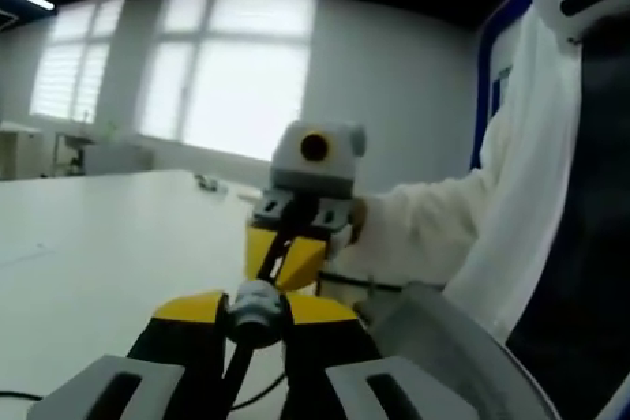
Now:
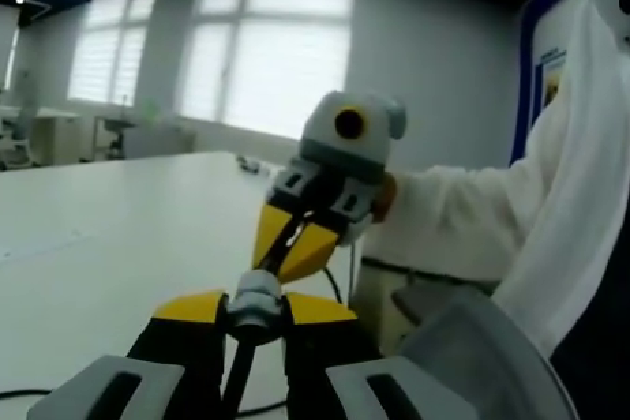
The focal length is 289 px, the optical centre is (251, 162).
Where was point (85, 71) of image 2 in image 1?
[48, 86]
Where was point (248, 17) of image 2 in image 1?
[211, 36]
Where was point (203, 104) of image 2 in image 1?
[163, 122]
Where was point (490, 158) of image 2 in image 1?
[449, 171]
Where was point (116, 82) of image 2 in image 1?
[78, 98]
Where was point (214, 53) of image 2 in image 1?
[176, 72]
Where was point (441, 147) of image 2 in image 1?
[398, 163]
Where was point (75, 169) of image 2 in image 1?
[39, 183]
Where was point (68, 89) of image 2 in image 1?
[31, 103]
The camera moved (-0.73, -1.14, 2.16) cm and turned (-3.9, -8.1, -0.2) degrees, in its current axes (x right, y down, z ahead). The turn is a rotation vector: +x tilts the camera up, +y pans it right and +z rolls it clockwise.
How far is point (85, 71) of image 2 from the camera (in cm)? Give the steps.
Match in image 1: (48, 86)
Lens distortion: too large to triangulate
Estimated depth ≈ 350.0 cm
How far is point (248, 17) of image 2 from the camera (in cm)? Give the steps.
Match in image 1: (211, 36)
Lens distortion: too large to triangulate
Estimated depth ≈ 255.2 cm
